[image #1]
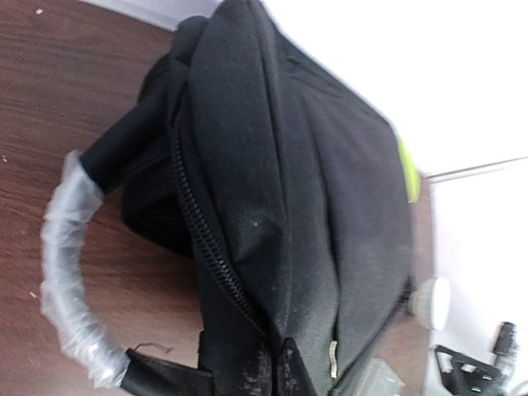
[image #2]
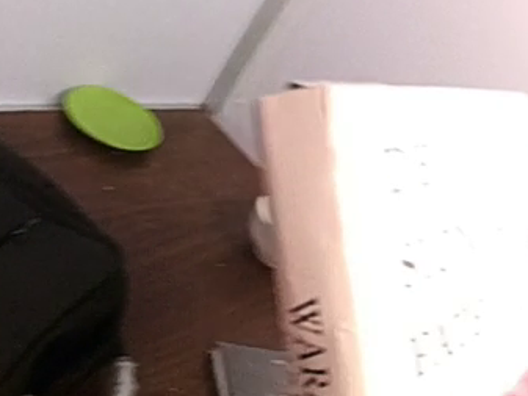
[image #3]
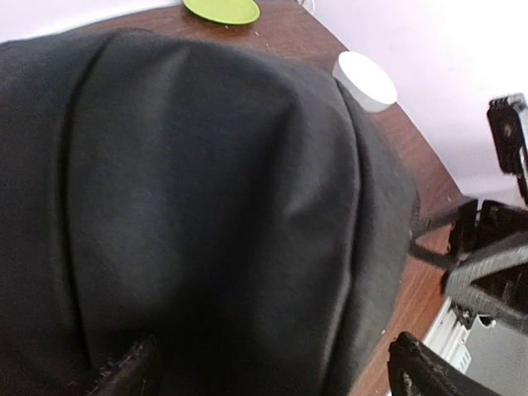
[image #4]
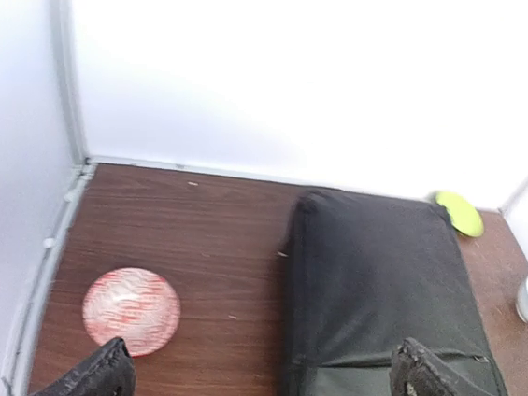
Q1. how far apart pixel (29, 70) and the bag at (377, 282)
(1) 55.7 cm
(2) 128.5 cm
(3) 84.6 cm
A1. 1

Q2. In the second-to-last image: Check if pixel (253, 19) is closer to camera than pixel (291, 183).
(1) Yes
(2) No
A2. 2

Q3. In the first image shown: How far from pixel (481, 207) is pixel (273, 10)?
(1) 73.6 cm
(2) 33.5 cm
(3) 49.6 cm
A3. 1

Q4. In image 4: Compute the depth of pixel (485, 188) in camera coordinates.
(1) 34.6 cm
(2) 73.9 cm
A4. 2

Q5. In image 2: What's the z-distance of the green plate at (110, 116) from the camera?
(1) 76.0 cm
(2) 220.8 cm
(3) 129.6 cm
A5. 1

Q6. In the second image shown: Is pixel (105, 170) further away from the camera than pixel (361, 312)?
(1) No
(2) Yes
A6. 2

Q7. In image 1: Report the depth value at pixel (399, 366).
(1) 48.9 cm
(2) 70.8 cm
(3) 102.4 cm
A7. 1

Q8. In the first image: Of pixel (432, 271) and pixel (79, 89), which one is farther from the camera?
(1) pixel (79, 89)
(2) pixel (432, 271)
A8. 2

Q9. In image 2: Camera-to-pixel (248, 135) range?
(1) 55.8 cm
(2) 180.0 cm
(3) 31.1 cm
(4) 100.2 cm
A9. 4

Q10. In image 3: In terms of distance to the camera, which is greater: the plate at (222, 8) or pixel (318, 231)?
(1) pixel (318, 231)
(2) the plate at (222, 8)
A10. 2

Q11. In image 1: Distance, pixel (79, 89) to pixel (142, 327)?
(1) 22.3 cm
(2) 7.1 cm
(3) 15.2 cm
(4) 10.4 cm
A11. 1

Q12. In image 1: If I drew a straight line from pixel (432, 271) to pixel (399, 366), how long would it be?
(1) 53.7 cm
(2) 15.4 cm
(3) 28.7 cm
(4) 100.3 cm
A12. 3

